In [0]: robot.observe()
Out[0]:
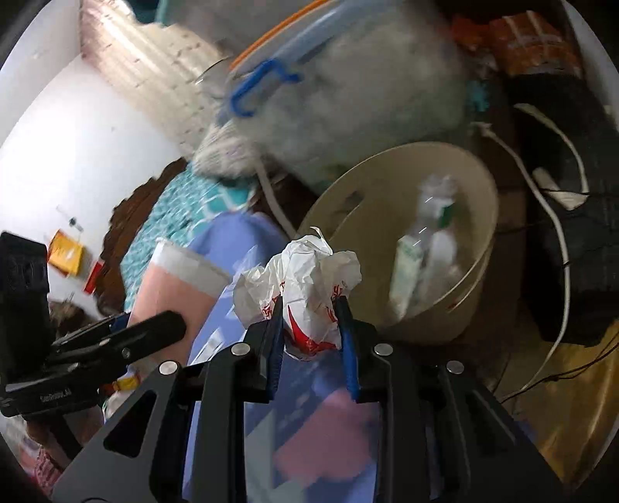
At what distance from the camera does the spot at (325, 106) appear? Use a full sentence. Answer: The depth of the spot at (325, 106) is 31.1 cm.
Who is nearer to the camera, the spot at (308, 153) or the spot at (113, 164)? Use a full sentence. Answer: Between the spot at (308, 153) and the spot at (113, 164), the lens is nearest to the spot at (308, 153).
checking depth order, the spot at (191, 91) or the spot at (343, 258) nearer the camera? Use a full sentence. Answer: Of the spot at (191, 91) and the spot at (343, 258), the camera is closer to the spot at (343, 258).
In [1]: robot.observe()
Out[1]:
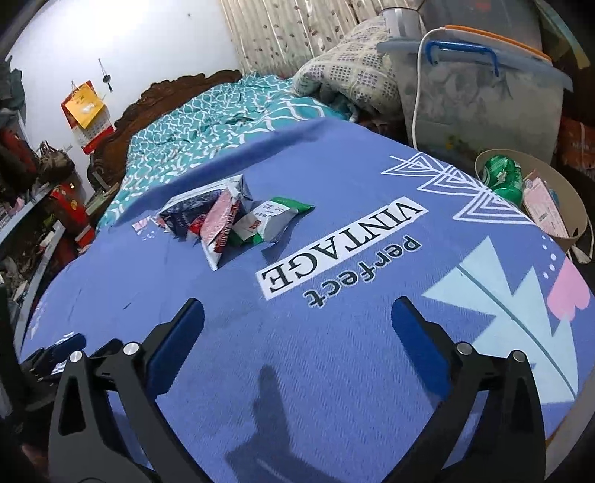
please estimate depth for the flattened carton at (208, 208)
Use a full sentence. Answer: The estimated depth of the flattened carton at (208, 208) from the camera is 26.4 cm.
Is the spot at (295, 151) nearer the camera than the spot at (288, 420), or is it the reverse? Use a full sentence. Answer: Measured from the camera, the closer of the spot at (295, 151) and the spot at (288, 420) is the spot at (288, 420).
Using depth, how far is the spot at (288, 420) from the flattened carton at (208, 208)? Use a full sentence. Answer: The straight-line distance between the spot at (288, 420) and the flattened carton at (208, 208) is 24.0 cm.
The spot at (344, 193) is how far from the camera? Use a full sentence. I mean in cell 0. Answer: The spot at (344, 193) is at a depth of 30.5 cm.
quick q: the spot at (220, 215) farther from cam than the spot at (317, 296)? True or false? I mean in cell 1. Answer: True
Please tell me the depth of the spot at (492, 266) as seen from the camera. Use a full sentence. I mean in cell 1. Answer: The z-distance from the camera to the spot at (492, 266) is 13.0 cm.
